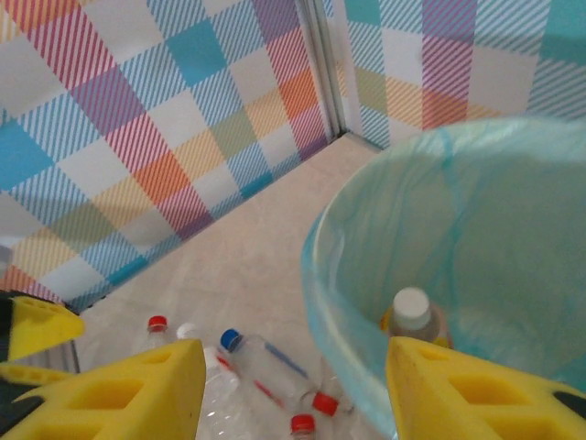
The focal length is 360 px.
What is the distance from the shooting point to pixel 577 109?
1.397 ft

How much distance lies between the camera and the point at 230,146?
772 millimetres

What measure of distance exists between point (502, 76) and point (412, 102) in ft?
0.593

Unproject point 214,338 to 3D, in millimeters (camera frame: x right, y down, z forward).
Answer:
(-120, 191, 584)

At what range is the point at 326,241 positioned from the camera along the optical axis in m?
0.276

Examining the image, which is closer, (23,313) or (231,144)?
(23,313)

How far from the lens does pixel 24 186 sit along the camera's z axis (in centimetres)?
59.2

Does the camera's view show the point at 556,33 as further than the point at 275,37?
No

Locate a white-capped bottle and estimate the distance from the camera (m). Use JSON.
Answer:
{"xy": [413, 316], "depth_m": 0.304}

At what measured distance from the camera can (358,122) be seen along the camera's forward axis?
829 mm

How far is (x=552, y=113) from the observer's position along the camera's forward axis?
0.452 m

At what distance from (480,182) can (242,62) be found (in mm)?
522

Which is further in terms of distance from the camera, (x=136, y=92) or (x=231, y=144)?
(x=231, y=144)

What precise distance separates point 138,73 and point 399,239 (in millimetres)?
508

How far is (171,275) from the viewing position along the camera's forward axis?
0.704 metres

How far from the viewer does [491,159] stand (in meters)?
0.320

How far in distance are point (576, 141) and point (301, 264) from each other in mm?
236

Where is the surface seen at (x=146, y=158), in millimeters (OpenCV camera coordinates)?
(-270, -120, 683)
